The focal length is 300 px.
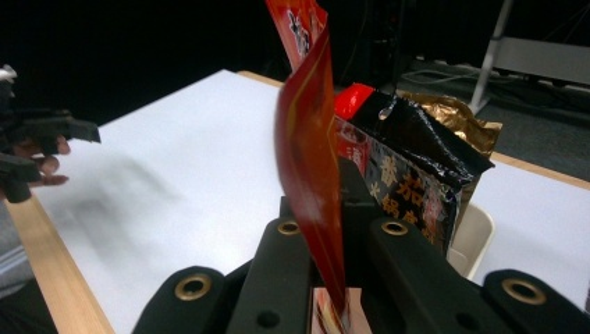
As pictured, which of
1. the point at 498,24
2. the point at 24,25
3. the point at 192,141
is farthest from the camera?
the point at 498,24

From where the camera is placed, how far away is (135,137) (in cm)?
60.6

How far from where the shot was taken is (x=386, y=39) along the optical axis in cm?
179.9

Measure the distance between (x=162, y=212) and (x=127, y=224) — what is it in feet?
0.161

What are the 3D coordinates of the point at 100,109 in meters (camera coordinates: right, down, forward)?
(-0.784, -0.232, 1.219)

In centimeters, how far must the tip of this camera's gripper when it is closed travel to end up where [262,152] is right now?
42.3

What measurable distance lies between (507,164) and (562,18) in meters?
1.556

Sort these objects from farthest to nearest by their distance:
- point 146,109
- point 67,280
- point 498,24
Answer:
1. point 498,24
2. point 146,109
3. point 67,280

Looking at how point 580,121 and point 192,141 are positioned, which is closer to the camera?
point 192,141

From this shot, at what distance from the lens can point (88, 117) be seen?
1196 millimetres

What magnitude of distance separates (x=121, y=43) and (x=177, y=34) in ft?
0.848

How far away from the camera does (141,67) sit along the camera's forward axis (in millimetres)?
1294

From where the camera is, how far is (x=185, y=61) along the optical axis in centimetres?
145.0

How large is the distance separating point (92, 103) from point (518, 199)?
1.382 m

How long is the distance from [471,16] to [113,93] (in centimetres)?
201.7

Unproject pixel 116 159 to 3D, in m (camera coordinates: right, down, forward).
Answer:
(-0.328, -0.013, 0.554)

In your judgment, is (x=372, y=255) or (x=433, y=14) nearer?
(x=372, y=255)

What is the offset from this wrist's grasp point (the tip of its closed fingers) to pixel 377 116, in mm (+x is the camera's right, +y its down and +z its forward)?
(51, -43, 105)

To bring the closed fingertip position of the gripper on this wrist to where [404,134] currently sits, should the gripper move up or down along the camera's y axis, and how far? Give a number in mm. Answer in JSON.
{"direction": "up", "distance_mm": 28}

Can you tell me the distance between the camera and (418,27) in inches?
81.14

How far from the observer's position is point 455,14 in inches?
74.09

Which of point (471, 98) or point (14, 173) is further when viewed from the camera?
point (471, 98)

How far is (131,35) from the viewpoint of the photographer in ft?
4.014

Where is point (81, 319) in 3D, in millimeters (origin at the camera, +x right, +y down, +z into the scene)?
(-242, 174, 341)

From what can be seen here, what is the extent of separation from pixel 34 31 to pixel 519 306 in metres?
1.379

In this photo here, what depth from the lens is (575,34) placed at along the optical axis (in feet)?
4.738

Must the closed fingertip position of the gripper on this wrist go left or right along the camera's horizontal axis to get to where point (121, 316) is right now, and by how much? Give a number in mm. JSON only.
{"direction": "left", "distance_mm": 197}
